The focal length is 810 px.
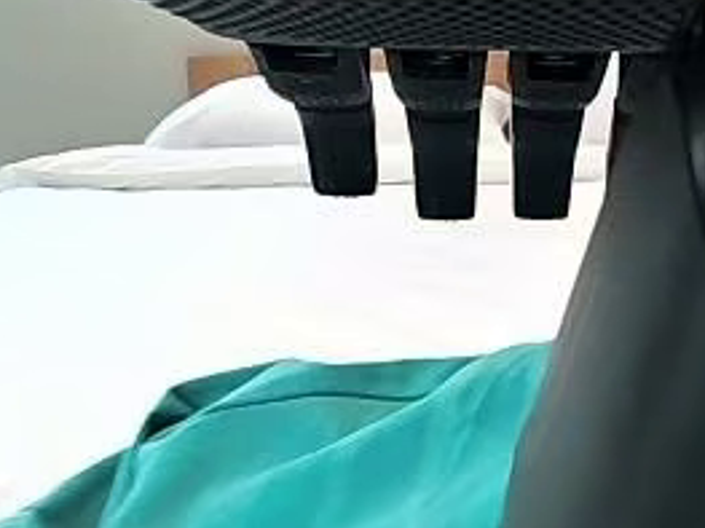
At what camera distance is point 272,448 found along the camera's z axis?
28.7 cm

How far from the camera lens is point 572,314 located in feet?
0.237

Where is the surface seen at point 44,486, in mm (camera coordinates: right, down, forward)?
(-117, 86, 361)

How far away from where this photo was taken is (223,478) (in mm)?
276

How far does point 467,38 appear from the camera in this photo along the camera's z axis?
3.41 inches

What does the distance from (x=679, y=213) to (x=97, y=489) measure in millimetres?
272

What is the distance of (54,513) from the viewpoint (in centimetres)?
29.0

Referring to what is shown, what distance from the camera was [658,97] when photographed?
59mm

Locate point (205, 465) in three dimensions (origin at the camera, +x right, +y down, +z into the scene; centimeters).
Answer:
(-4.4, 6.3, 27.9)

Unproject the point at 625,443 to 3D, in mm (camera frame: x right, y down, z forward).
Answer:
(22, 15, 64)

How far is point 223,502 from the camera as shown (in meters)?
0.261

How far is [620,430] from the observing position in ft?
0.212

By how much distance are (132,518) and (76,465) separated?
5.11 inches

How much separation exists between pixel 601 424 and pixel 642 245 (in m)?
0.016

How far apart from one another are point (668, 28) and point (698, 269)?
0.033 metres

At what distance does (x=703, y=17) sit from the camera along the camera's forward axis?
5.8 centimetres
